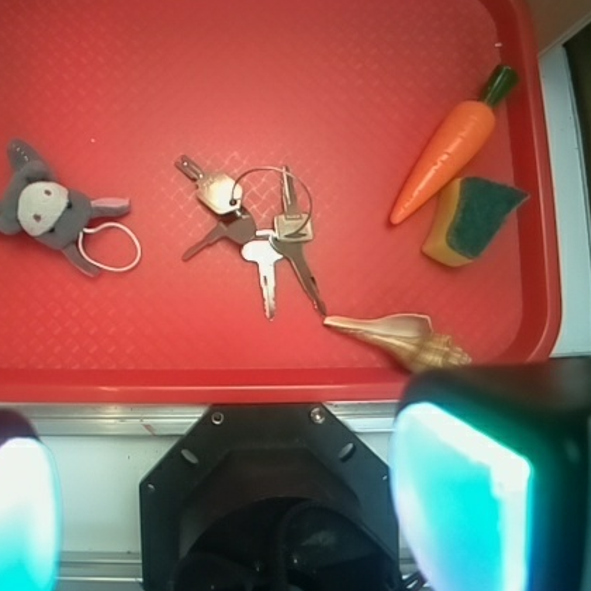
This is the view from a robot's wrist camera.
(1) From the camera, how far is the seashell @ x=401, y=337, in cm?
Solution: 28.0 centimeters.
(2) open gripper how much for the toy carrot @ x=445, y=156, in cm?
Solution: Somewhere near 2.8 centimeters.
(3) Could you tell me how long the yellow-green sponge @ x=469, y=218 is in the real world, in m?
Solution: It comes to about 0.061 meters.
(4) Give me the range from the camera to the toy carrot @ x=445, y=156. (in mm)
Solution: 285 millimeters or so.
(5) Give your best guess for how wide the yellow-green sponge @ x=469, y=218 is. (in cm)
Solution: I'd put it at 4.2 centimeters.
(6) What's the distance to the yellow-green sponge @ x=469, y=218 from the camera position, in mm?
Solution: That's 281 millimeters.
